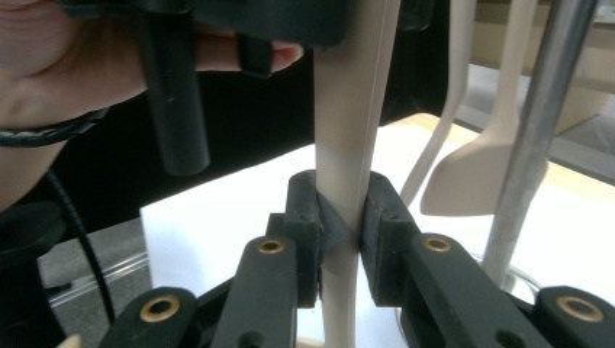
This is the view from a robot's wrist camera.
Query: What depth would a depth sensor at the camera report for the spot at pixel x=575, y=28 in centimeters? Format: JSON
Result: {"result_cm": 14.7}
Query: distance from camera to the spot at pixel x=473, y=99 in centimeters? Format: JSON
Result: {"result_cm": 197.8}
Query: I'm trying to figure out if the spot at pixel x=406, y=279 or the spot at pixel x=480, y=57 is closer to the camera. Which? Format: JSON
Result: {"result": "spot at pixel x=406, y=279"}
Query: I need the actual distance from the spot at pixel x=480, y=57 to the spot at pixel x=550, y=55, not the on-screen one. Give it in centimeters. Format: JSON
Result: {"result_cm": 173.6}
Query: I want to know how far the spot at pixel x=550, y=55 is from the camera. Give it in centimeters. Format: JSON
Result: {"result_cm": 15.6}
Query: Checking: how far is the spot at pixel x=32, y=319 from my camera right now in centimeters? Format: JSON
Result: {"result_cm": 43.0}
Query: Can you estimate how far the spot at pixel x=32, y=319 is from the spot at pixel x=406, y=279 in centimeters? Format: JSON
Result: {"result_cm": 56.3}
